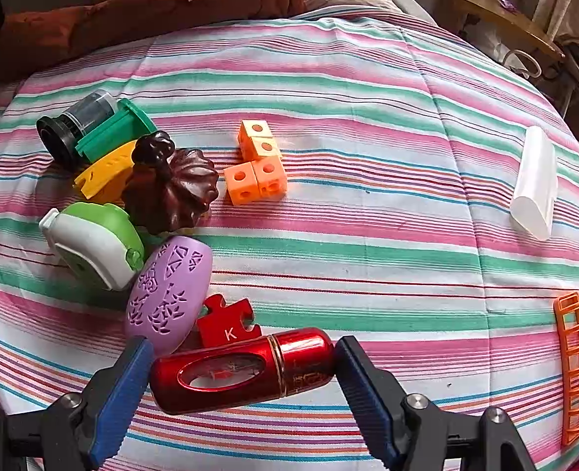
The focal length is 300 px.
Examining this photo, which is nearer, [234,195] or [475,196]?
[234,195]

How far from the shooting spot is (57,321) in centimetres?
15.4

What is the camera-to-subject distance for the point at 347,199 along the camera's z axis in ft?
0.704

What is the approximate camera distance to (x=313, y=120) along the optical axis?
248mm

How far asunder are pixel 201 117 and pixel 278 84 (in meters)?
0.083

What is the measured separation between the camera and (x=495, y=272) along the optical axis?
198mm

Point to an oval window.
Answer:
(245,376)

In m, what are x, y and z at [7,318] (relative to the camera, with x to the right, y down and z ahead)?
(-0.207, 0.059, 0.145)

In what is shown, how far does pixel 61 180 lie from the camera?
0.205 m

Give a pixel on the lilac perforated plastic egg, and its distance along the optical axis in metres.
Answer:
(168,300), 0.146 metres

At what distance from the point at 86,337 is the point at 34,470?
0.364ft

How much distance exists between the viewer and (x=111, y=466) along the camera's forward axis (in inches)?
4.59

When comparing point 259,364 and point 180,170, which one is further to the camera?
point 180,170

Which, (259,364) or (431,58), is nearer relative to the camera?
(259,364)

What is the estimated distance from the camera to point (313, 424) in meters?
0.144

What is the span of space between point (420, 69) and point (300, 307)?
314 millimetres

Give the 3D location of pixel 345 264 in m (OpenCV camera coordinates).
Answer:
(0.036, 0.018, 0.192)

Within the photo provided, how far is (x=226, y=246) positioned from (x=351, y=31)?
328mm

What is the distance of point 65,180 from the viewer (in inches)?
8.07
